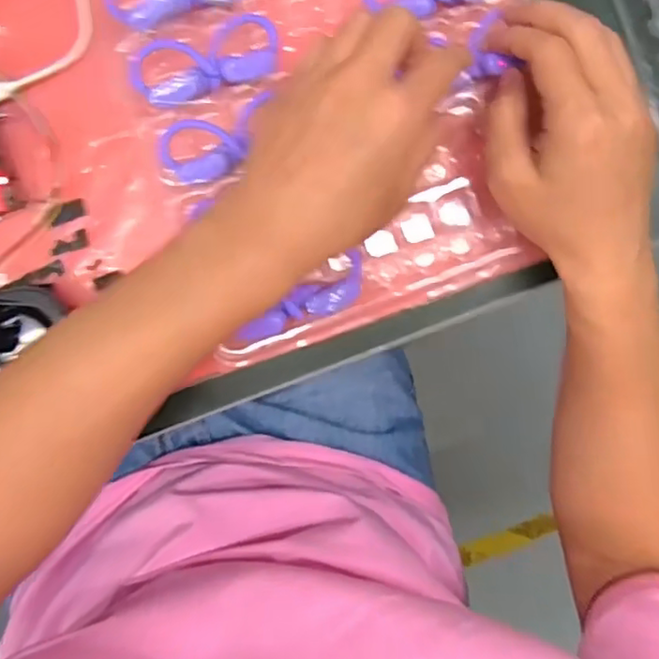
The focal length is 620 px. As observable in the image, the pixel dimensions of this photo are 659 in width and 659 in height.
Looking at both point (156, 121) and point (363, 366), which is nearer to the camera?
point (156, 121)

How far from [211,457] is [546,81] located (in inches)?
14.95

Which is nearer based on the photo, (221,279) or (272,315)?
(221,279)

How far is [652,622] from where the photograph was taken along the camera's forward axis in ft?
1.144

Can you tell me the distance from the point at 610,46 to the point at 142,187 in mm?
281

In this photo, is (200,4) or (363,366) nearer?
(200,4)

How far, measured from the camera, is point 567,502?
44.5cm

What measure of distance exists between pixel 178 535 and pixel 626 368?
12.61 inches

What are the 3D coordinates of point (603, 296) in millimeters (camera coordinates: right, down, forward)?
(152, -19, 339)

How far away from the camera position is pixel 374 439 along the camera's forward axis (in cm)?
55.4

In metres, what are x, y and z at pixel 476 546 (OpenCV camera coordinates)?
(0.279, 0.395, 1.238)

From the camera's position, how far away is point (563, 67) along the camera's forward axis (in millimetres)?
291

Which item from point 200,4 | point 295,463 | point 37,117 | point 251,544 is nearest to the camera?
point 200,4

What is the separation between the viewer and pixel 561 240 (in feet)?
1.073

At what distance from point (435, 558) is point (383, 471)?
0.259 feet

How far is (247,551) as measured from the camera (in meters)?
0.451

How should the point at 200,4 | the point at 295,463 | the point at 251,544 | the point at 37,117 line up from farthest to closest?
the point at 295,463, the point at 251,544, the point at 37,117, the point at 200,4

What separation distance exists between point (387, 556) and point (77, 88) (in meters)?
0.368

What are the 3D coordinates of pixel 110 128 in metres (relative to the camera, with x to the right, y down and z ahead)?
(-0.139, -0.128, 0.385)

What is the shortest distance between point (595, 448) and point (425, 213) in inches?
7.39

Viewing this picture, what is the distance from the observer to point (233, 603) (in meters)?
0.411

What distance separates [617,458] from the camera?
15.70 inches

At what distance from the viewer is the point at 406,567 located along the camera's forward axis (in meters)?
0.457
